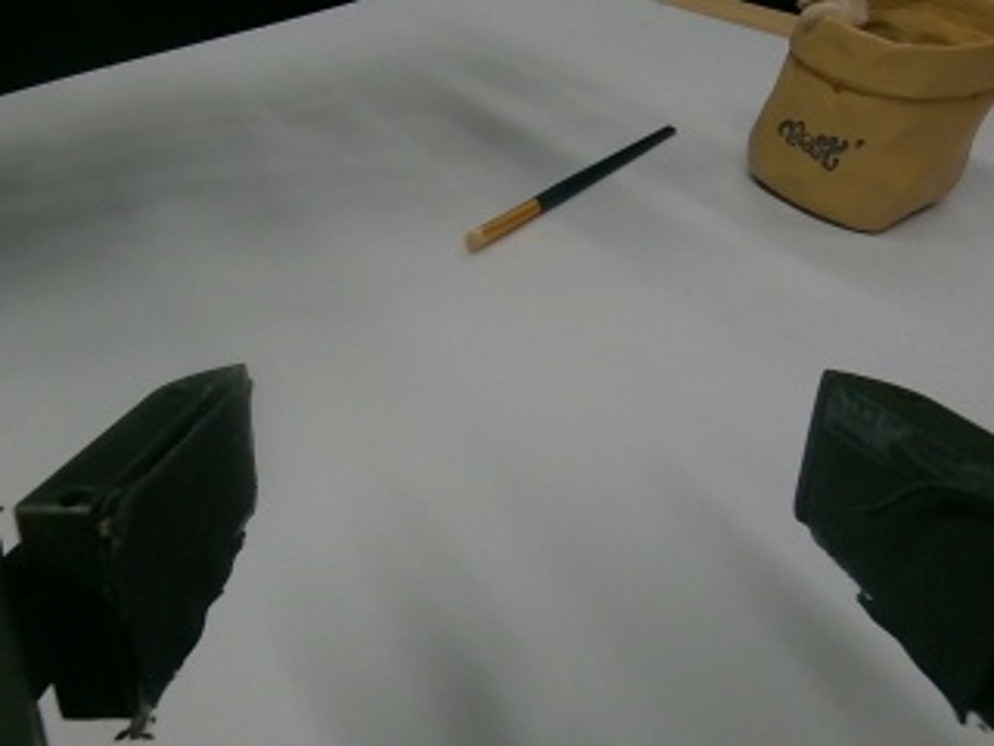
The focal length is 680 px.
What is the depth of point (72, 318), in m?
0.290
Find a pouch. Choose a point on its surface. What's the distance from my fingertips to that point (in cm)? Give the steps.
Where the fingertips would meet: pixel (512, 411), depth: about 11.2 cm
Pouch: pixel (889, 107), depth: about 25.0 cm
Forward = object depth - fingertip depth = 25.0 - 11.2 = 13.8 cm
Right of the fingertips: about 15.2 cm
Down from the fingertips: about -10.5 cm
Total distance = sqrt(forward^2 + right^2 + down^2) = sqrt(13.8^2 + 15.2^2 + (-10.5)^2) = 23.1 cm
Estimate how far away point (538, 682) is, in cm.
16.6
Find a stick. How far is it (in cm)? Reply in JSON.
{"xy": [569, 188], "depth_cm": 32.4}
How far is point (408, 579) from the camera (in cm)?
18.9
